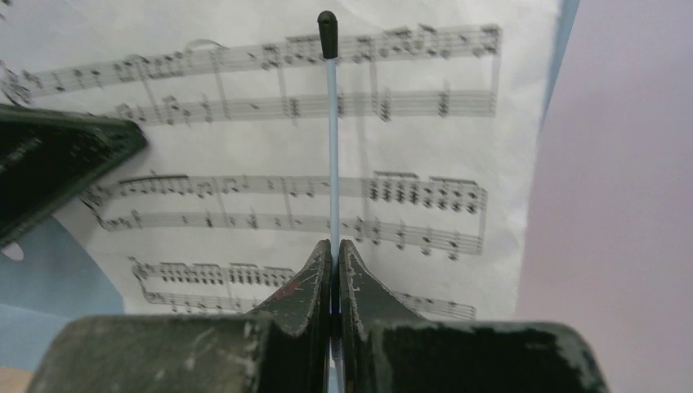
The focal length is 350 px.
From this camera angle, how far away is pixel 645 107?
413 mm

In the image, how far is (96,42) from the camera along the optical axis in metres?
0.137

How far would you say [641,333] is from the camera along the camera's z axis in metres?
0.557

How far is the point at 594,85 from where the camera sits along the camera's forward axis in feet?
1.406

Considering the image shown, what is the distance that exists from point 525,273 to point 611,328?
15.5 cm

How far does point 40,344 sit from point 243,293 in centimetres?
16.5

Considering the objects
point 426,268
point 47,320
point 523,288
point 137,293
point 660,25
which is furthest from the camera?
point 523,288

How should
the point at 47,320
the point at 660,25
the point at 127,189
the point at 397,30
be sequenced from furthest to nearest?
the point at 660,25, the point at 47,320, the point at 127,189, the point at 397,30

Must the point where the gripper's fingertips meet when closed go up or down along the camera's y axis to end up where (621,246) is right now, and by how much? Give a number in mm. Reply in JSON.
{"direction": "down", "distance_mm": 50}

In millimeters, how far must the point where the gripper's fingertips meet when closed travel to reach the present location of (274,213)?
35

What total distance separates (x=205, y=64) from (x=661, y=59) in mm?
484

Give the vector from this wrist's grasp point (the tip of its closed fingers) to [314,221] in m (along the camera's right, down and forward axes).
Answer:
(-0.011, -0.010, 0.010)

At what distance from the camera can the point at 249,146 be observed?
0.148 metres

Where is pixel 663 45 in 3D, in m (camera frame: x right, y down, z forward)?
(0.343, -0.166, 0.380)

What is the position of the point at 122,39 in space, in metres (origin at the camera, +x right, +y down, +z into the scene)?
(-0.086, -0.061, 0.134)

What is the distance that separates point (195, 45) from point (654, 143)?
523mm

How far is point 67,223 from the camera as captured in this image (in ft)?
0.619

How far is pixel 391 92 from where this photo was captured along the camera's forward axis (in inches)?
4.98

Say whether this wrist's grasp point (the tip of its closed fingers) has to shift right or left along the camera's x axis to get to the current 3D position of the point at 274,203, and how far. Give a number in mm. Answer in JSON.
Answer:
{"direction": "left", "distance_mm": 29}

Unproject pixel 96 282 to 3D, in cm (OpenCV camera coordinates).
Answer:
(-15.4, 5.1, 21.6)

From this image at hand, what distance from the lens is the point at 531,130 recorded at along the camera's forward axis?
12.4cm

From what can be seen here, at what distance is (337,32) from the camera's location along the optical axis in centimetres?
11.6

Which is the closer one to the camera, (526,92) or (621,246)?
(526,92)

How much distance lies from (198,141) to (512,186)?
0.128 m

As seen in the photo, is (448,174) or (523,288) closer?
(448,174)

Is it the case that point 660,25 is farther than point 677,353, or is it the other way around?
point 677,353

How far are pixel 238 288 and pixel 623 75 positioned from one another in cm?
48.2
